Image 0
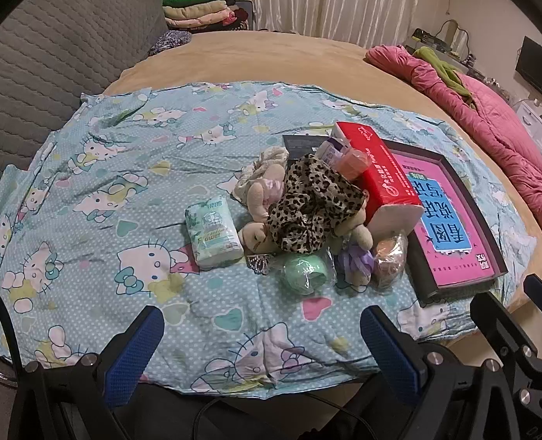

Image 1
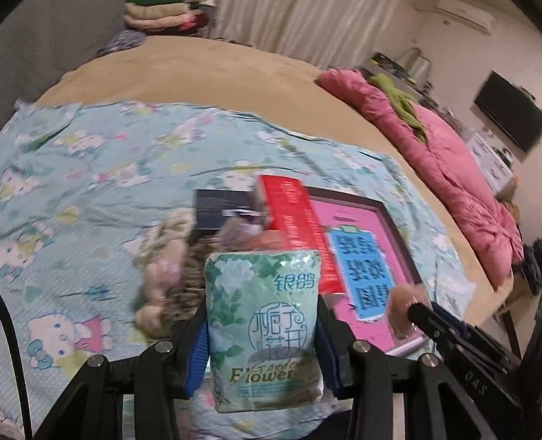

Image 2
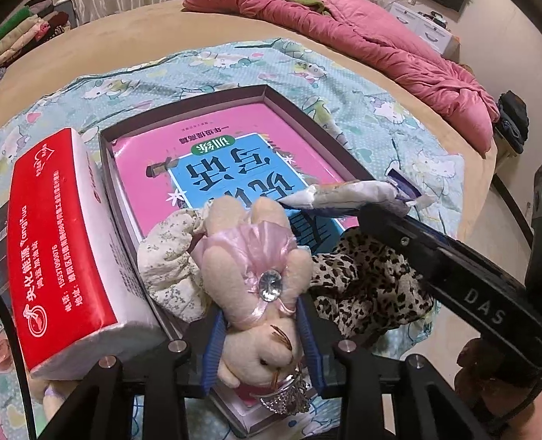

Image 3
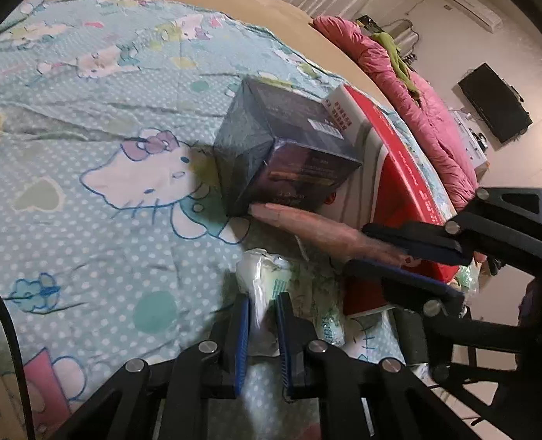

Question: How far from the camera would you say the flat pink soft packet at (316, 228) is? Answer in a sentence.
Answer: I'd say 5.1 inches.

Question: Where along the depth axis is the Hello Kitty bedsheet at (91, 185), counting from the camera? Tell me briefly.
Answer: 4.3 inches or so.

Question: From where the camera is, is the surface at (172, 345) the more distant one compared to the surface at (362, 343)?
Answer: nope

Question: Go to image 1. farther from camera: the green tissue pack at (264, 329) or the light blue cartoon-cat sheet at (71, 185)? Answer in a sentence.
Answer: The more distant is the light blue cartoon-cat sheet.

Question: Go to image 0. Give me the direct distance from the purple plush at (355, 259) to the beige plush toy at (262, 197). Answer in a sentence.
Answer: That's roughly 4.8 inches.

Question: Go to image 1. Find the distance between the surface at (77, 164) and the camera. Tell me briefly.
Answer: Close to 12.6 inches.

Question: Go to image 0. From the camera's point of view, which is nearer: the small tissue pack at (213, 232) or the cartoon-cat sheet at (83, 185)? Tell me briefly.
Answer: Closer: the small tissue pack

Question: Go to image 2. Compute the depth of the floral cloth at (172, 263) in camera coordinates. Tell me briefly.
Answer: 5.3 inches or so.

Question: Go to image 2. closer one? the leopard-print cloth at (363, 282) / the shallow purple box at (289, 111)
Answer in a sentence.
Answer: The leopard-print cloth is closer to the camera.

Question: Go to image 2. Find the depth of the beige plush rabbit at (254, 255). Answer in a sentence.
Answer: The beige plush rabbit at (254, 255) sits about 4.5 inches away.

